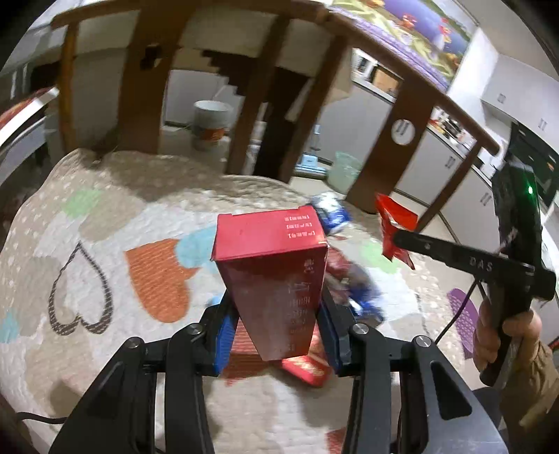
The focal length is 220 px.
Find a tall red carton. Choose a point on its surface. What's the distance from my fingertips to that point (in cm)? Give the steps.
Where the fingertips would meet: pixel (277, 289), depth ≈ 13.1 cm
Tall red carton: pixel (271, 265), depth ≈ 7.8 cm
Forward = object depth - fingertip depth = 7.8 - 13.1 = -5.3 cm
Right of the fingertips ≈ -0.2 cm
Down from the fingertips ≈ -2.3 cm
Straight-line distance = sqrt(forward^2 + right^2 + down^2) = sqrt((-5.3)^2 + (-0.2)^2 + (-2.3)^2) = 5.8 cm
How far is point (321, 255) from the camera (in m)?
0.078
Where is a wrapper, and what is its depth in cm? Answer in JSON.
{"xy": [393, 218], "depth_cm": 18.2}
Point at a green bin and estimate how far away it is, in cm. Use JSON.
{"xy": [344, 171], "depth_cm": 130.7}
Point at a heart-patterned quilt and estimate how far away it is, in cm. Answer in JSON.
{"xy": [115, 224], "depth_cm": 25.2}
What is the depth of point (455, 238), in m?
1.771
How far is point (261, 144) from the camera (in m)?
0.374
